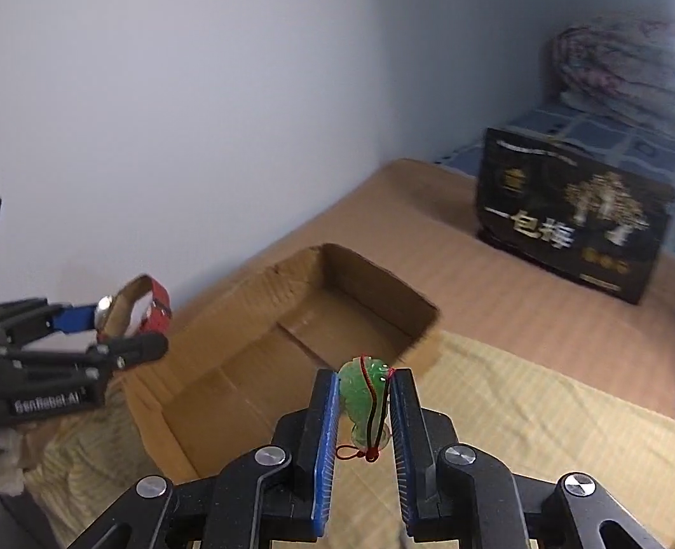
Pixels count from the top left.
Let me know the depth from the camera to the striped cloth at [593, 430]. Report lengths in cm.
25.8 cm

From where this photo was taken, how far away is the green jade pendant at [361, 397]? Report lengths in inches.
4.9 in

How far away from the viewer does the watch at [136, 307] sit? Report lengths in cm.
24.6 cm

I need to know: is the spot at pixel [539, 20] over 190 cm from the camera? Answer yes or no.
no

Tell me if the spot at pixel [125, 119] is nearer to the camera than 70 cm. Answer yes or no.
yes

